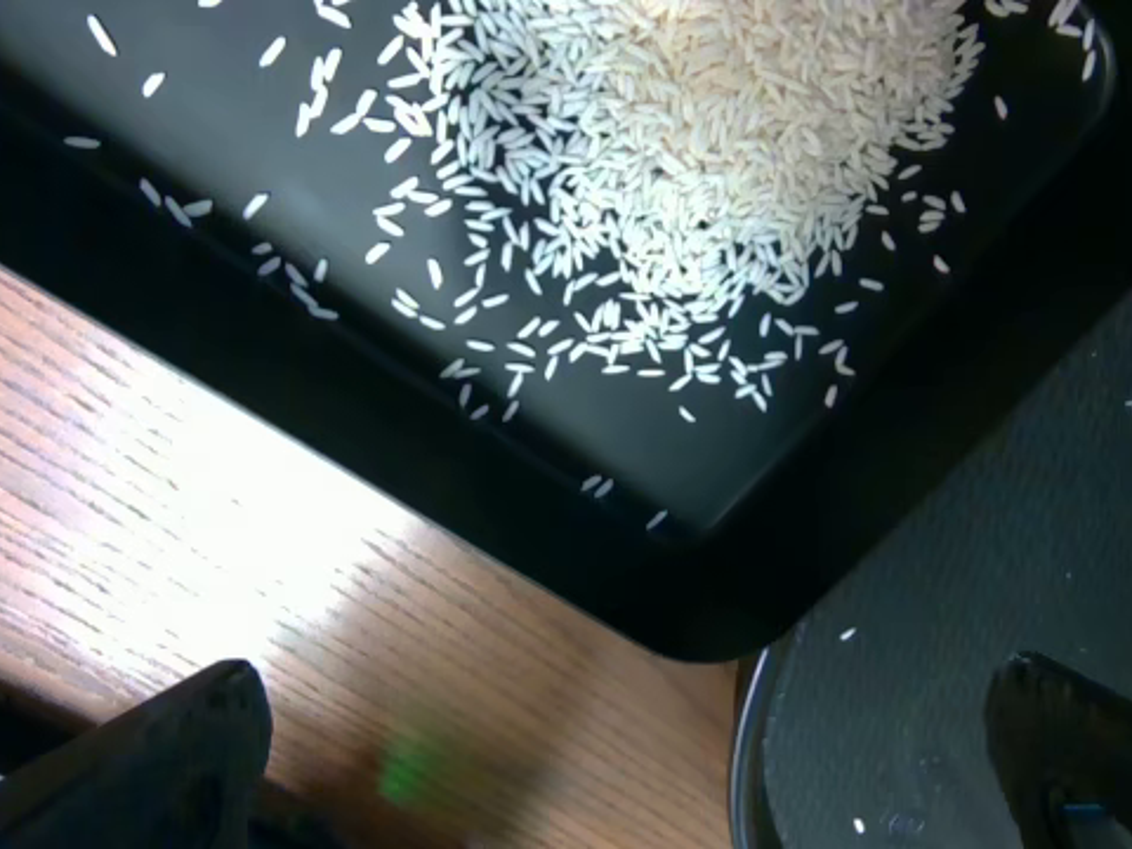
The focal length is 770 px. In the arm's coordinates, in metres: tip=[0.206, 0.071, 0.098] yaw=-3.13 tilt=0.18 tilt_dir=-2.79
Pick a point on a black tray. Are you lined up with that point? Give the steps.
Black tray: pixel (1088, 178)
Going straight down, the gripper lands at: (557, 395)
Offset right in the picture ≈ 0.131 m
Offset up in the picture ≈ 0.052 m
Picture right, in the arm's axes = (cos(yaw), sin(yaw)) = (cos(-3.13), sin(-3.13)) = (-1.000, -0.012)
Picture up, in the arm's axes = (-sin(yaw), cos(yaw)) = (0.012, -1.000)
Move = offset right · picture right + offset up · picture up = 0.131 · (-1.000, -0.012) + 0.052 · (0.012, -1.000) = (-0.130, -0.054) m
Goal = tip + move = (0.206, 0.071) + (-0.130, -0.054) = (0.076, 0.017) m
Length of the move = √((-0.130)² + (-0.054)²) = 0.141 m
Lined up (within 0.02 m)? 0.141 ≥ 0.02, so no
